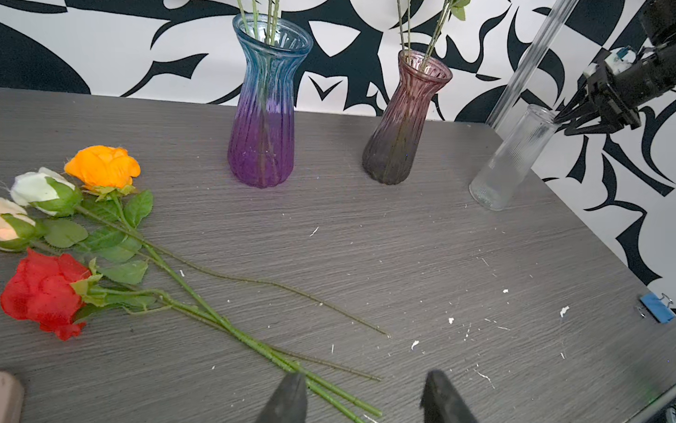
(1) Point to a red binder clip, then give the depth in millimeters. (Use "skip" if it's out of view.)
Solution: skip
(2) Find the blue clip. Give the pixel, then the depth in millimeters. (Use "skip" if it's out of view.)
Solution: [654, 307], 573 mm
